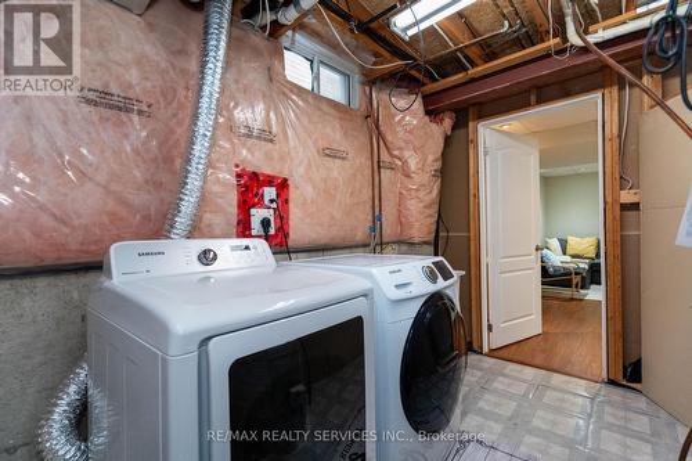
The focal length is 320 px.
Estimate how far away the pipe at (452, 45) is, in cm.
225.9
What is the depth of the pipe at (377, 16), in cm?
181.3
